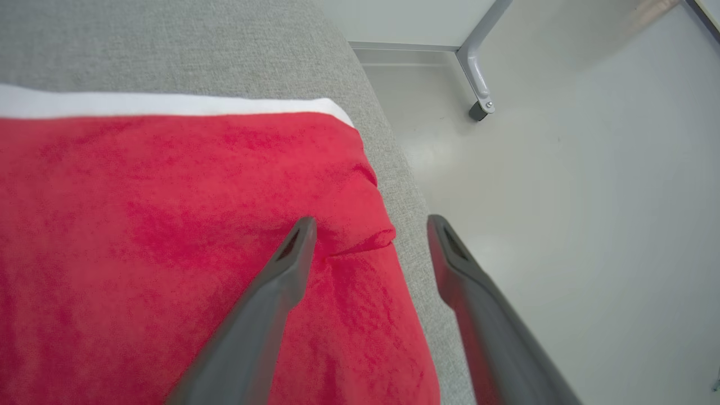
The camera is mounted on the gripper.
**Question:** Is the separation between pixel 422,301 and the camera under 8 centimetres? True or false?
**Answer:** False

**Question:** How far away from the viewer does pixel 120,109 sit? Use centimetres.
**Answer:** About 14.0 centimetres

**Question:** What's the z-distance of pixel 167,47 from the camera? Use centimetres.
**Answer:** About 16.2 centimetres

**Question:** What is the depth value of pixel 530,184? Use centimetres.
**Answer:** About 71.3 centimetres

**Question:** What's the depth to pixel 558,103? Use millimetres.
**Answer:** About 913 millimetres

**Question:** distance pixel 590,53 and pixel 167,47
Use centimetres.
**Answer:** About 141.5 centimetres

